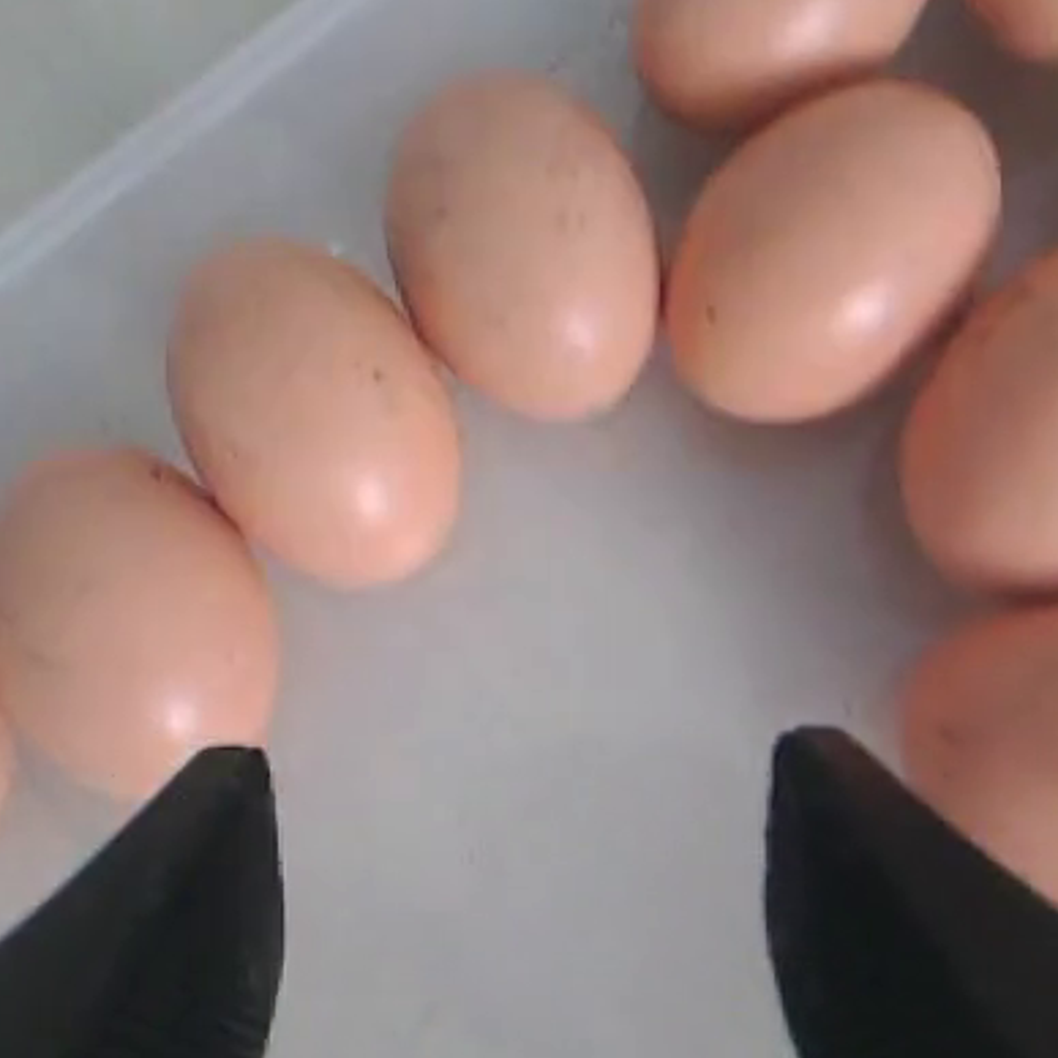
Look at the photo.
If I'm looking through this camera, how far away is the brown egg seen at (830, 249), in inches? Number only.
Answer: 7.5
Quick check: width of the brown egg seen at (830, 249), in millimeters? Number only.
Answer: 56
